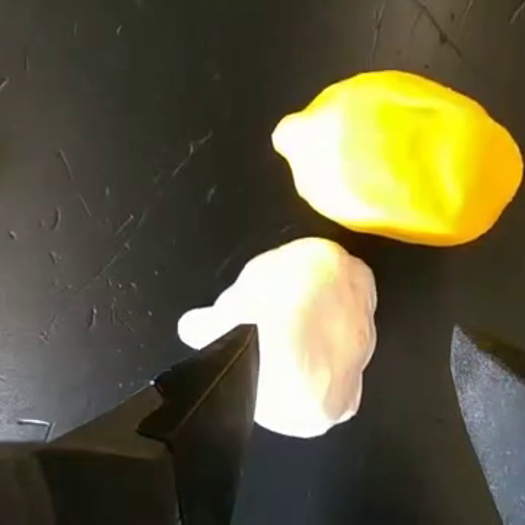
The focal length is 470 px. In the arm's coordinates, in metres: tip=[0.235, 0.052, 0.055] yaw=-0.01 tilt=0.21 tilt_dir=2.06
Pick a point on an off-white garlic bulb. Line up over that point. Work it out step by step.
Off-white garlic bulb: pixel (304, 334)
Where the gripper would land: (362, 329)
Error right in the image ≈ -0.014 m
Error up in the image ≈ 0.001 m
Image right, in the arm's axes = (cos(yaw), sin(yaw)) = (cos(-0.01), sin(-0.01)) = (1.000, -0.010)
Image up, in the arm's axes = (-sin(yaw), cos(yaw)) = (0.010, 1.000)
Move = error right × image right + error up × image up = -0.014 × (1.000, -0.010) + 0.001 × (0.010, 1.000) = (-0.014, 0.001) m
New position = tip + move = (0.235, 0.052) + (-0.014, 0.001) = (0.221, 0.053) m
Distance to move = √((-0.014)² + 0.001²) = 0.014 m
Lined up before moving (within 0.02 m)? 0.014 < 0.02, so yes
